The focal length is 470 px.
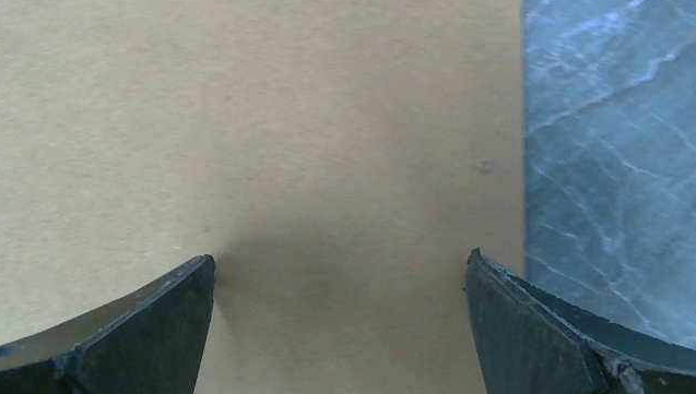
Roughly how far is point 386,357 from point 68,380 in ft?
0.342

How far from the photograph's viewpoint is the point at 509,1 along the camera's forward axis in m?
0.169

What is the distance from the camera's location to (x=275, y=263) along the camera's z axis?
0.525ft

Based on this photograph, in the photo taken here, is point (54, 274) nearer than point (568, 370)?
No

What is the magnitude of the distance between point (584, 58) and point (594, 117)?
0.068 feet

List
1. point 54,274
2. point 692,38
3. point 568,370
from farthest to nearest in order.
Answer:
1. point 54,274
2. point 692,38
3. point 568,370

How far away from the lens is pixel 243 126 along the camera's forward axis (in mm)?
167

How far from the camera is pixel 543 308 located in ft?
0.317

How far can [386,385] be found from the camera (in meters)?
0.153

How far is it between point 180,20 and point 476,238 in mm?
132

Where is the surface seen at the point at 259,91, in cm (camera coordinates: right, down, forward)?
(-3.1, -3.8, 16.9)

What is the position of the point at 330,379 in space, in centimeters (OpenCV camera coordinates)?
(-0.6, 6.0, 15.4)

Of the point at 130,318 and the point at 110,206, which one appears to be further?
the point at 110,206

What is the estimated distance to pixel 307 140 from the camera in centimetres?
16.5

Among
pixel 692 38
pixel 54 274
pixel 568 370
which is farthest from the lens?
pixel 54 274

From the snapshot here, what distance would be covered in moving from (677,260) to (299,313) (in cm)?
11.6

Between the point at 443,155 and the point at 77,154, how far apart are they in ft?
0.432

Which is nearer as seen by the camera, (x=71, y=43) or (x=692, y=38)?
(x=692, y=38)

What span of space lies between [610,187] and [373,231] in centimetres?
7.6

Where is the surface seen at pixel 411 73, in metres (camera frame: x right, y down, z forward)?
(0.022, -0.043, 0.167)

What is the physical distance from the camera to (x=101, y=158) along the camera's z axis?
0.558 feet

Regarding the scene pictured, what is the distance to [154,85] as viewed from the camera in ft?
0.564

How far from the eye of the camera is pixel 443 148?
0.531 feet
